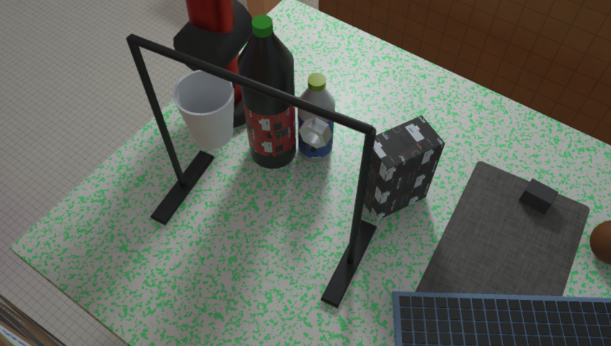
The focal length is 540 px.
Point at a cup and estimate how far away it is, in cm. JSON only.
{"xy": [204, 99], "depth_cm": 70.8}
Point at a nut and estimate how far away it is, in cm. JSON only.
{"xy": [315, 132], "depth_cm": 62.4}
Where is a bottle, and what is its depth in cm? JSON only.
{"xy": [262, 109], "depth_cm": 86.6}
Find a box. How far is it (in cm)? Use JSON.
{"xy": [402, 166], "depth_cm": 82.5}
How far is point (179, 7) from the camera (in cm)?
222.5
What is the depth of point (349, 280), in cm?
87.1
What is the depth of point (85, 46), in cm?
210.0
